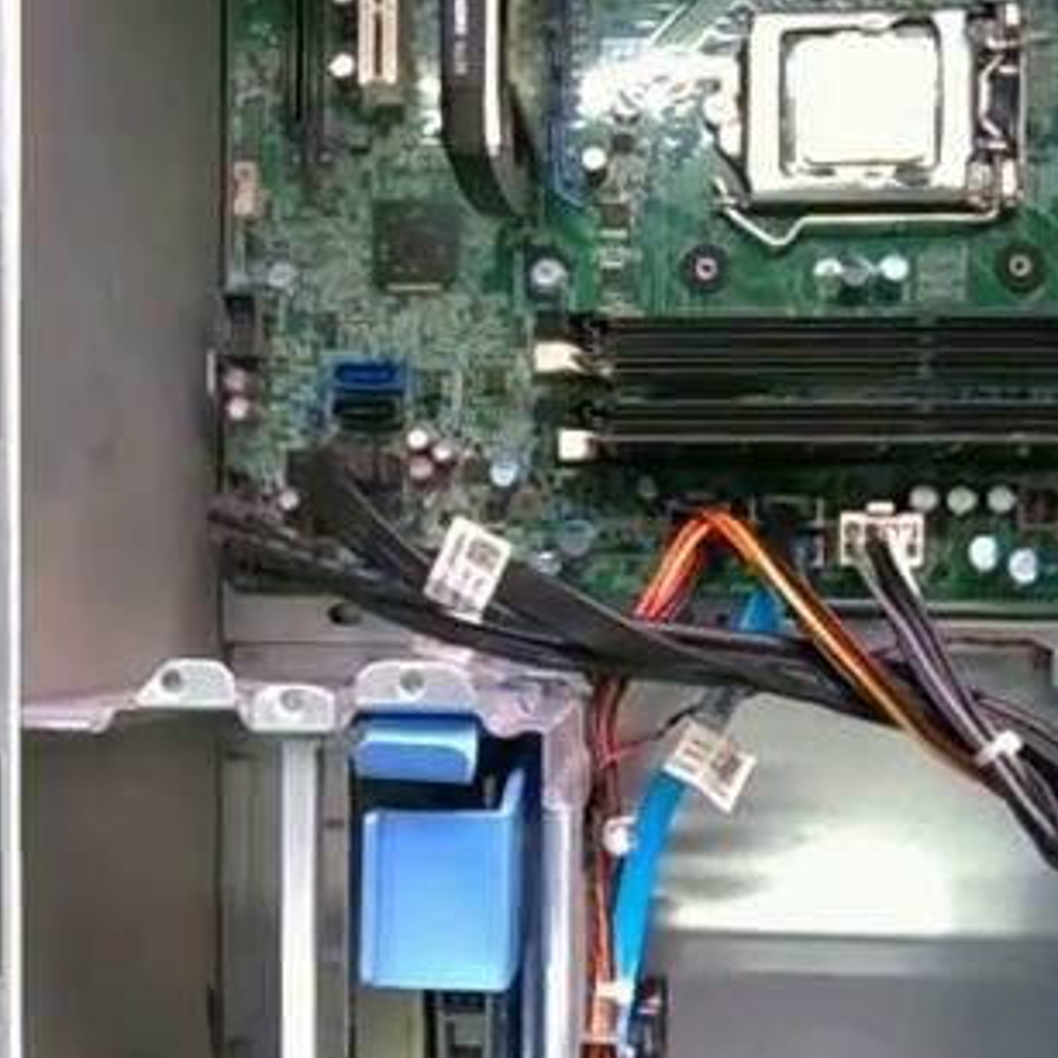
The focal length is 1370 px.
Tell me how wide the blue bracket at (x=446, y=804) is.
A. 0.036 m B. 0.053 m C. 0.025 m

C.

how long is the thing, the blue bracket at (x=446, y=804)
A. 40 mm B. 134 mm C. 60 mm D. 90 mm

A.

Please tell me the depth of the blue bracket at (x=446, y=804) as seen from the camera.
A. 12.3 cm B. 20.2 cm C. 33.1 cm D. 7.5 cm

B.

